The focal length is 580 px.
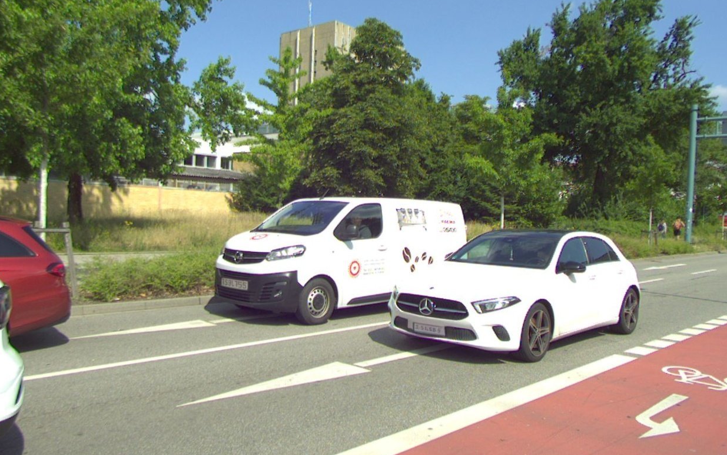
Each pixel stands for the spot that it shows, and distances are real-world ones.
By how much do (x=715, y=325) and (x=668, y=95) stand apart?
3893 cm

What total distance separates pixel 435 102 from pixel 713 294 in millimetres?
28780

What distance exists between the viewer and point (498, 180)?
19153mm

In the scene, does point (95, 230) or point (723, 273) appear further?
point (723, 273)

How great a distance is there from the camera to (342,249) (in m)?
8.71

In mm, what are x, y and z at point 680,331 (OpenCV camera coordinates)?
(4477, 1423, 8821)

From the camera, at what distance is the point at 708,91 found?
42289 millimetres

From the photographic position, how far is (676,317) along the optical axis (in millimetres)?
10397

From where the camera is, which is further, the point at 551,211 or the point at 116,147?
the point at 551,211

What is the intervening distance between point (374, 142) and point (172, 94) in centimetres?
1215

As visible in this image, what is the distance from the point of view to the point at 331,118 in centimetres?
3063

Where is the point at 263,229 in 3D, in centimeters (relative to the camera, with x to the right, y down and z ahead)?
(-162, 3, 928)

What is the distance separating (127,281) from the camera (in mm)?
9335

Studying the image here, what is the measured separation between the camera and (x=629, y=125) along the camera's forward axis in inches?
1708

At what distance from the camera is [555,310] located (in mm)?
6950

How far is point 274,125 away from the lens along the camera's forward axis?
81.6ft

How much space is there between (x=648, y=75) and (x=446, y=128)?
1499cm

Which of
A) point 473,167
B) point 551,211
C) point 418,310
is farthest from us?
point 551,211

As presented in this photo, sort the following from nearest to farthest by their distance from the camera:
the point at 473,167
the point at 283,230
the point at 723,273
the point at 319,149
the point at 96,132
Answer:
1. the point at 283,230
2. the point at 96,132
3. the point at 473,167
4. the point at 723,273
5. the point at 319,149

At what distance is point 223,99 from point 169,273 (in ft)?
41.9

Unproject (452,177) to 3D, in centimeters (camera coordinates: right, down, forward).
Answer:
(652, -357, 4414)

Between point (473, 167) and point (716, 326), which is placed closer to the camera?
point (716, 326)

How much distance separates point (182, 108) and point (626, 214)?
35688 mm
